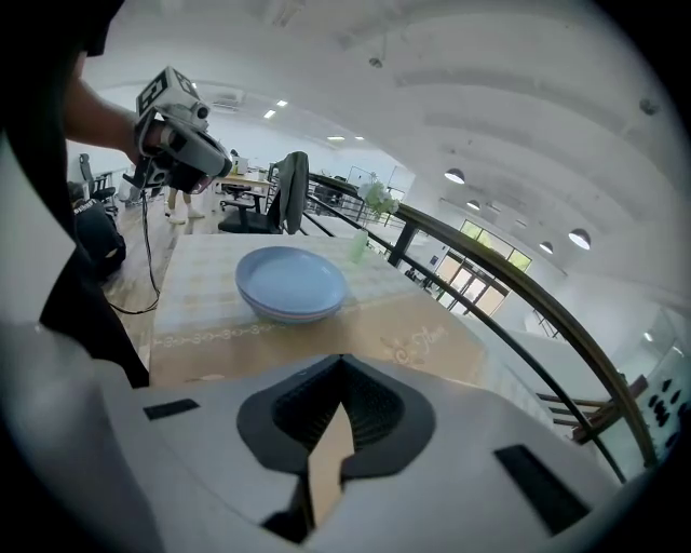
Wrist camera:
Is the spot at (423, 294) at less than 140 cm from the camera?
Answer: yes
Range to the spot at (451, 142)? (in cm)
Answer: approx. 289.2 cm
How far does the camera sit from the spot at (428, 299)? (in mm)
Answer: approx. 575 mm
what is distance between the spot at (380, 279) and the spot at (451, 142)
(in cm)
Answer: approx. 474.7 cm
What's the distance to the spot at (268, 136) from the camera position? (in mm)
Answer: approx. 3545 mm
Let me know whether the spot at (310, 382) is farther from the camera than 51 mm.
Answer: yes
